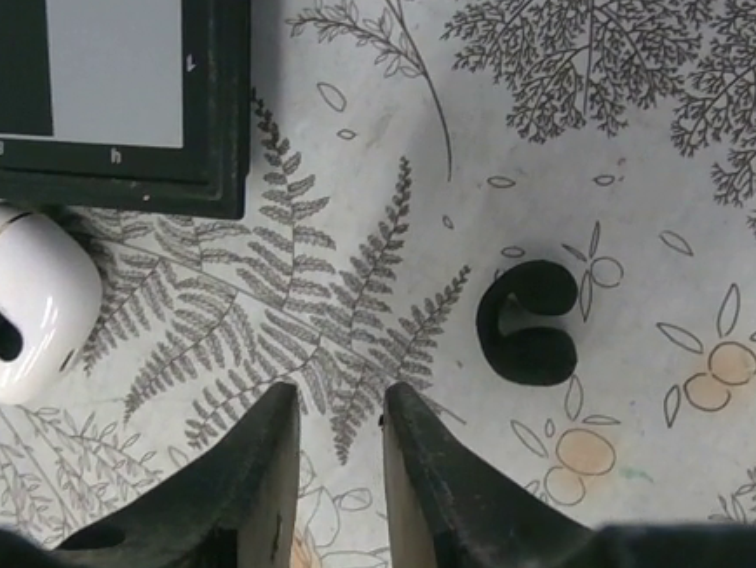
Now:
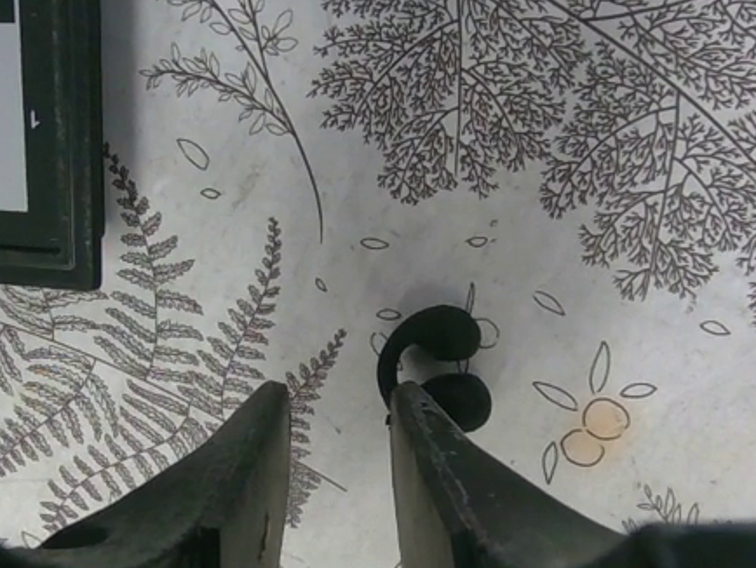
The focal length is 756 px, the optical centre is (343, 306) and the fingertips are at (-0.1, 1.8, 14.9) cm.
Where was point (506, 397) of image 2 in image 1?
[629, 337]
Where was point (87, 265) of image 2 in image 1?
[232, 196]
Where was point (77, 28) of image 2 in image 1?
out of view
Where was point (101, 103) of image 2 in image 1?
[250, 50]
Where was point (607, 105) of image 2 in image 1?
[746, 38]
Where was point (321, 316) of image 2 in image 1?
[447, 252]
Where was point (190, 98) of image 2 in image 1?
[330, 44]
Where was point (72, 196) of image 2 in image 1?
[221, 132]
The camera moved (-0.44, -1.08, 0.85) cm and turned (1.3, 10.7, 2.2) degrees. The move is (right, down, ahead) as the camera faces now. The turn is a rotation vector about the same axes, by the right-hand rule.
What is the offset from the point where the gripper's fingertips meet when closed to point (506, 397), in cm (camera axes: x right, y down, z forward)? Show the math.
Match in image 1: (629, 337)
Lens distortion: small
Corrected for the turn = (629, 337) rotated by (-1.3, -10.7, -2.2) degrees = (478, 344)
Disparity in y = 344 - 397 = -53 px
Pixels from centre = 344 - 306 = 38 px
Depth = (focal length * move down - pixels from centre * move ahead) / disparity = (756 * (-1.08) - 38 * 0.85) / (-53) = (-816.48 - 32.3) / (-53) = -848.78 / (-53) = 16.0 cm
Right of the camera = (x - centre x) * depth / focal length = (506 - 343) * 16.0 / 756 = 3.4 cm
Down from the camera = (y - centre y) * depth / focal length = (397 - 306) * 16.0 / 756 = 1.9 cm
From the fingertips = (right, down, depth) - fingertips = (3.4, 1.9, 16.0) - (-0.1, 1.8, 14.9) = (3.5, 0.1, 1.1) cm
If I closed now, would that point be between the fingertips? maybe
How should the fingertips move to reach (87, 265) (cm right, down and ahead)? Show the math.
Match in image 1: (232, 196)
Lens distortion: small
Corrected for the turn = (232, 196) rotated by (-1.3, -10.7, -2.2) degrees = (78, 216)
Disparity in y = 216 - 265 = -49 px
Pixels from centre = 216 - 306 = -90 px
Depth = (focal length * move down - pixels from centre * move ahead) / disparity = (756 * (-1.08) - (-90) * 0.85) / (-49) = (-816.48 - (-76.5)) / (-49) = -739.98 / (-49) = 15.1 cm
Right of the camera = (x - centre x) * depth / focal length = (87 - 343) * 15.1 / 756 = -5.1 cm
Down from the camera = (y - centre y) * depth / focal length = (265 - 306) * 15.1 / 756 = -0.8 cm
From the fingertips = (right, down, depth) - fingertips = (-5.1, -0.8, 15.1) - (-0.1, 1.8, 14.9) = (-5.0, -2.6, 0.2) cm
If I closed now, would that point be between the fingertips? no
